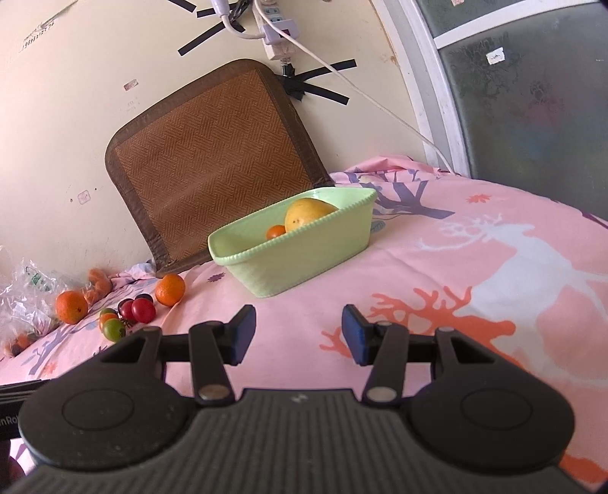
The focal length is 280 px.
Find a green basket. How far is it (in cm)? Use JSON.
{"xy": [269, 266], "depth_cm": 23.9}
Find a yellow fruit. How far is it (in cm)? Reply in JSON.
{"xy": [307, 209], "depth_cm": 27.4}
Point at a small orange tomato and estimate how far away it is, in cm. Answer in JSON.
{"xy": [106, 316], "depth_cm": 29.1}
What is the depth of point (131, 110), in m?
0.460
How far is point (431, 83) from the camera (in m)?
0.485
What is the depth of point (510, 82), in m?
0.281
